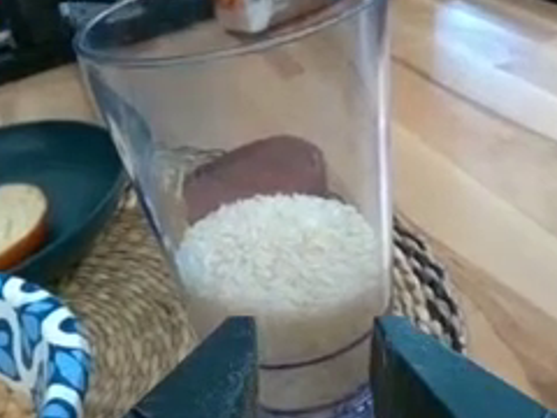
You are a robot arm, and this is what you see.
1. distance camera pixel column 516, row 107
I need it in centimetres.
44.5
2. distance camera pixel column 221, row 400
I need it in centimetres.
7.6
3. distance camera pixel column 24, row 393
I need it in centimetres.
28.1
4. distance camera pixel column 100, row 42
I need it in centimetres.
22.2
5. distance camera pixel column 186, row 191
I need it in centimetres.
21.1
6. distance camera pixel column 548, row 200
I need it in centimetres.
36.0
